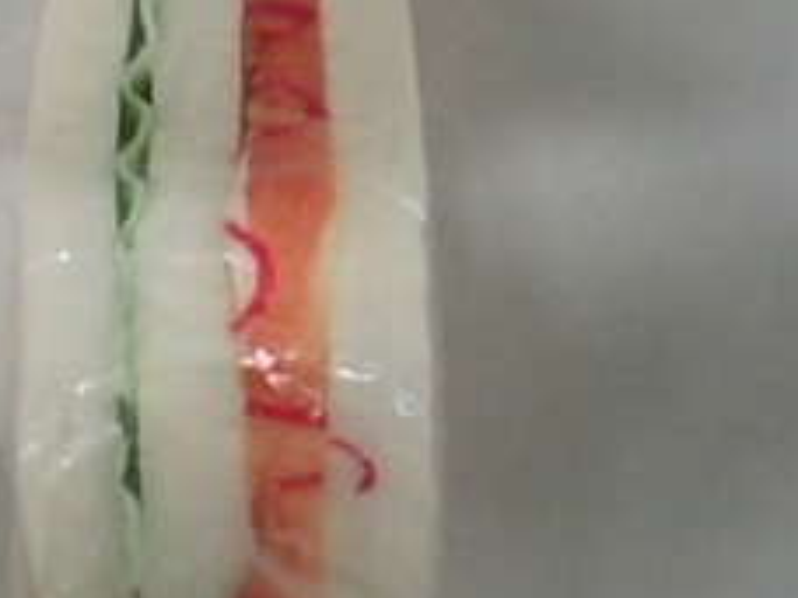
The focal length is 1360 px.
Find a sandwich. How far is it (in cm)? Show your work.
Position in the image: (222, 435)
Endpoints: (15, 466), (439, 466)
Span in the image = 439 − 15 = 424 px
Physical span ≈ 4.5 cm
Distance = focal length × physical span ÷ span in the image = 1360 × 4.5 ÷ 424 = 14.4 cm
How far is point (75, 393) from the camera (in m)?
0.14
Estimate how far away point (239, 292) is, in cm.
14.4
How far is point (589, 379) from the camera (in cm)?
22.0
